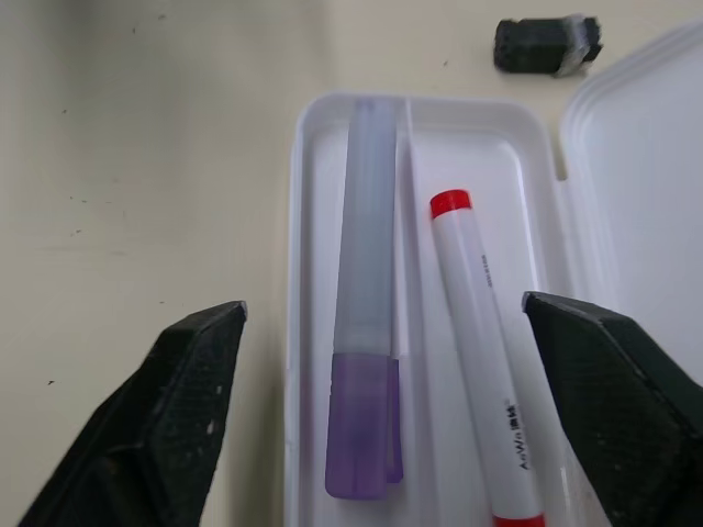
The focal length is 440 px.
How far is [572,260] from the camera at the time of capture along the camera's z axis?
141mm

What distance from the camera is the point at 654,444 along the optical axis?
0.062 m

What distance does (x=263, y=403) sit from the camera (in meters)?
0.128

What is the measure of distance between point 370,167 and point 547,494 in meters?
0.116

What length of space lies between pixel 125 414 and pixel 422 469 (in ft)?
0.318

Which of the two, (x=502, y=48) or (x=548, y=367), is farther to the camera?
(x=502, y=48)

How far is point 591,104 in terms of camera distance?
147mm

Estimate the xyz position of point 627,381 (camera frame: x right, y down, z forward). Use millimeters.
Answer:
(44, 18, 67)

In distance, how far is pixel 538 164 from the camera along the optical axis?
162mm

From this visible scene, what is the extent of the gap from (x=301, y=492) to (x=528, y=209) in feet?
0.402

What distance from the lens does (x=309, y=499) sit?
0.123 metres

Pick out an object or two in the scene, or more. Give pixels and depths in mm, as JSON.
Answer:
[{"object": "purple marker", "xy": [369, 295], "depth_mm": 124}, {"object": "red marker", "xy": [478, 362], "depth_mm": 134}]

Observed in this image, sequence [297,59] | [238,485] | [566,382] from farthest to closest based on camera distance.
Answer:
[297,59] → [238,485] → [566,382]

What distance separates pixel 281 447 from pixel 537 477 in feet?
0.258

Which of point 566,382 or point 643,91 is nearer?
point 566,382

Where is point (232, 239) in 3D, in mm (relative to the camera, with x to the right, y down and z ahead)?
(-37, -9, 141)

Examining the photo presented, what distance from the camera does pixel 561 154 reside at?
16.4 cm

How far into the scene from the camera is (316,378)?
132mm
